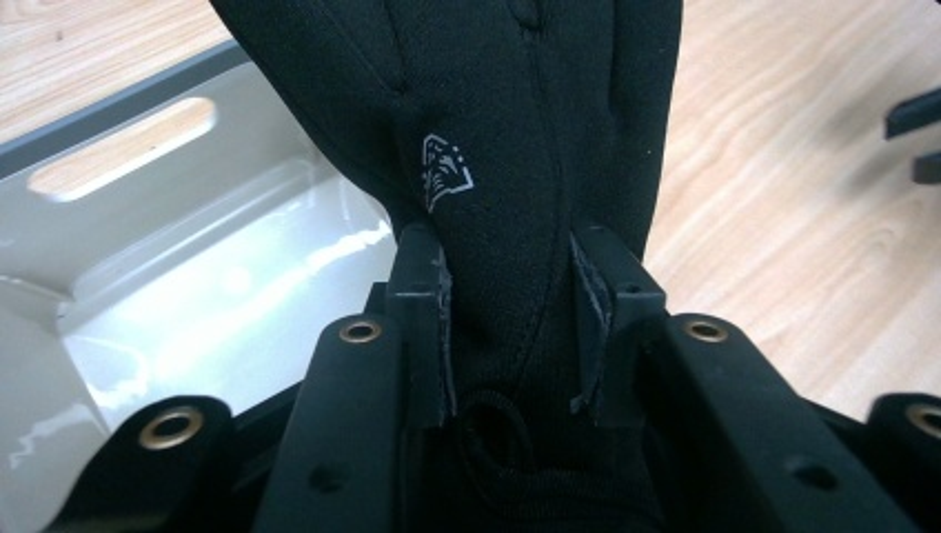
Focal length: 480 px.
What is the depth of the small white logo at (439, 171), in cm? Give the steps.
Real size ≈ 1.2 cm
Endpoints: (425, 138), (450, 195)
Apparent size = √((450 − 425)² + (195 − 138)²) = 62 px
Depth = focal length × real size / apparent size = 480 × 1.2 / 62 = 9.3 cm
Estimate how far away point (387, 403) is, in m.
0.061
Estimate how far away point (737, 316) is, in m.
0.289
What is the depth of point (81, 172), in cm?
22.6
